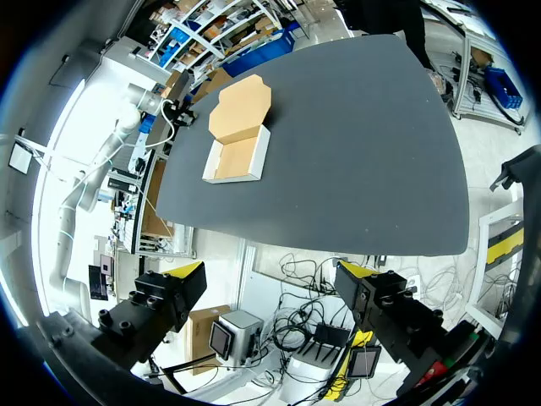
Operator: Is the camera more than 23 cm away from the box @ (236, 160)? Yes or no?
Robot: Yes
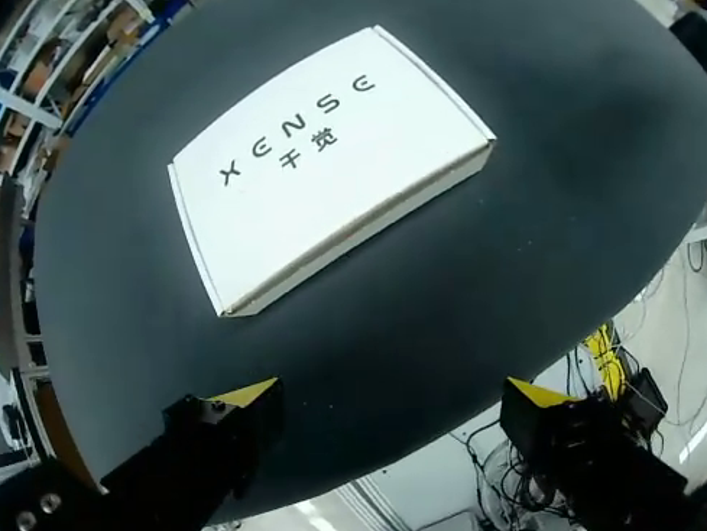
Operator: Is the camera more than 10 cm away from the box @ (328, 161)? Yes or no?
Robot: Yes
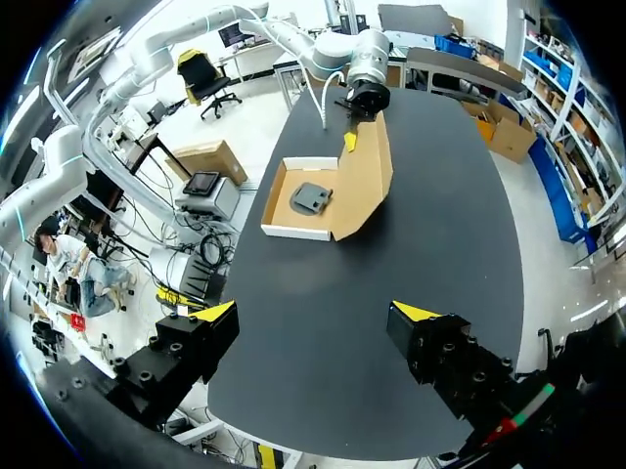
Operator: Is the camera more than 60 cm away from the table @ (439, 245)? Yes or no?
Robot: No
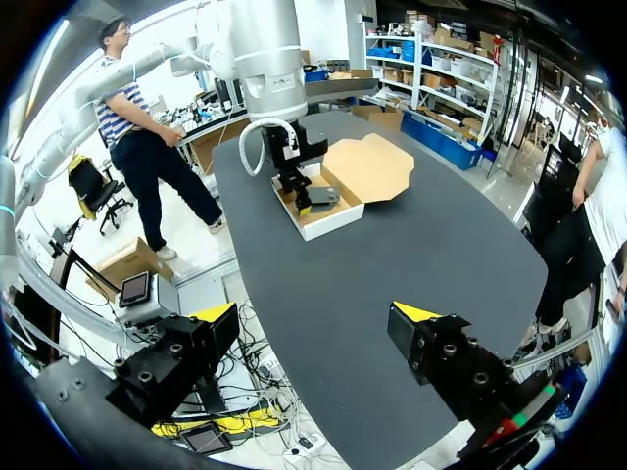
Operator: Is the camera more than 60 cm away from the surface at (310, 346)? Yes or no?
Robot: No
